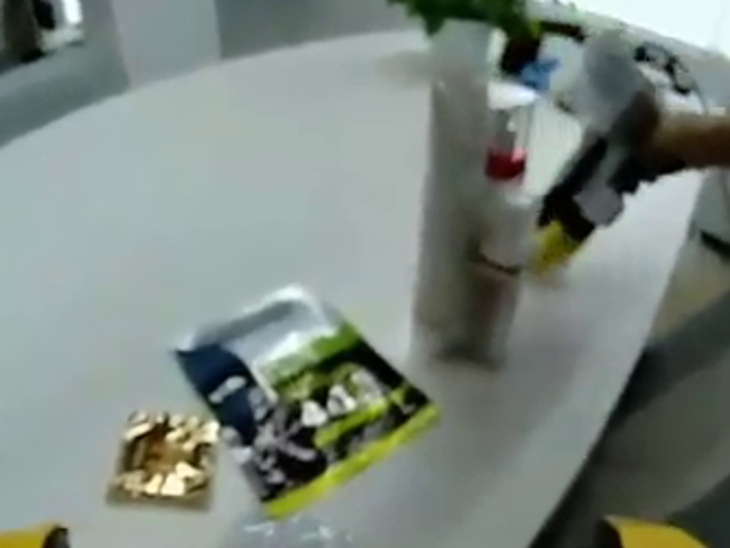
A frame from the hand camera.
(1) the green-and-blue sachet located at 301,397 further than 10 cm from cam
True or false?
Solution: True.
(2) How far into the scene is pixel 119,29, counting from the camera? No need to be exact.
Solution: 207 cm.
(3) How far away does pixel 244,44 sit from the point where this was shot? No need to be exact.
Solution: 305 cm.
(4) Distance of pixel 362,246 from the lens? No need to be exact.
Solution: 41 cm.
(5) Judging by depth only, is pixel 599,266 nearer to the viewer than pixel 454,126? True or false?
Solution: False.
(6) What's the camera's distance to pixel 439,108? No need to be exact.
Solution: 20 cm.
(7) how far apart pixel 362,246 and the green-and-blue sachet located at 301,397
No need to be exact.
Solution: 17 cm.
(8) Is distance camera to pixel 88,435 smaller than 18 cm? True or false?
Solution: False.
